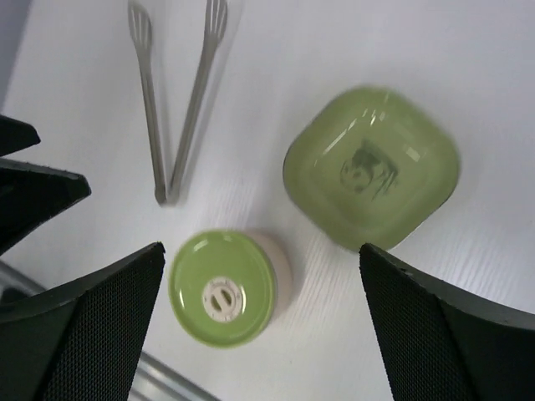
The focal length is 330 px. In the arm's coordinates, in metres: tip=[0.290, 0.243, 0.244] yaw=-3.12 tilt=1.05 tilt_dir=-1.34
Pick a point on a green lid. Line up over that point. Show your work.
Green lid: at (221, 279)
Spot straight below the gripper: (333, 248)
Error right in the image ≈ -0.097 m
Error up in the image ≈ -0.030 m
Image right, in the arm's axes = (cos(yaw), sin(yaw)) = (cos(-3.12), sin(-3.12)) = (-1.000, -0.022)
Image up, in the arm's axes = (-sin(yaw), cos(yaw)) = (0.022, -1.000)
Move = error right × image right + error up × image up = -0.097 × (-1.000, -0.022) + (-0.030) × (0.022, -1.000) = (0.096, 0.032) m
New position = tip + move = (0.290, 0.243) + (0.096, 0.032) = (0.386, 0.275) m
Distance to move = √(0.096² + 0.032²) = 0.101 m
Lined up to begin with (within 0.02 m)? 0.101 ≥ 0.02, so no
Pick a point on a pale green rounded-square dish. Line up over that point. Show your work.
Pale green rounded-square dish: at (372, 166)
Spot straight below the gripper: (333, 248)
Error right in the image ≈ 0.045 m
Error up in the image ≈ 0.087 m
Image right, in the arm's axes = (cos(yaw), sin(yaw)) = (cos(-3.12), sin(-3.12)) = (-1.000, -0.022)
Image up, in the arm's axes = (-sin(yaw), cos(yaw)) = (0.022, -1.000)
Move = error right × image right + error up × image up = 0.045 × (-1.000, -0.022) + 0.087 × (0.022, -1.000) = (-0.043, -0.088) m
New position = tip + move = (0.290, 0.243) + (-0.043, -0.088) = (0.247, 0.155) m
Distance to move = √((-0.043)² + (-0.088)²) = 0.098 m
Lined up to begin with (within 0.02 m)? 0.098 ≥ 0.02, so no
